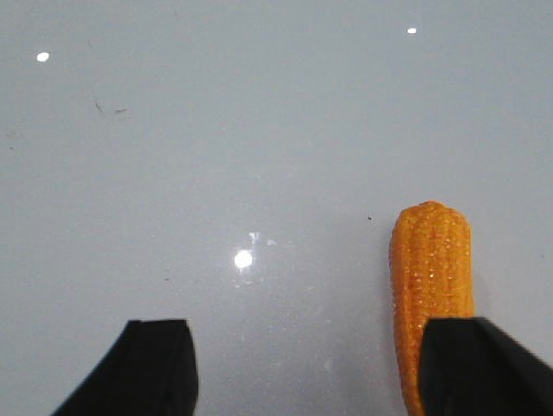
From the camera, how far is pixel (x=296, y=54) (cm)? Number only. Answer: 47.8
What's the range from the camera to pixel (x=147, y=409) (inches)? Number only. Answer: 3.2
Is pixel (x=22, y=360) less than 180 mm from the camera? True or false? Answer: False
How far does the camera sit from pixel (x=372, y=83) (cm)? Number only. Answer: 44.5
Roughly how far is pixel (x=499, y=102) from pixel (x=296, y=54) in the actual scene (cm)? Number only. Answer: 17.4
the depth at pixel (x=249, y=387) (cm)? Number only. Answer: 31.5
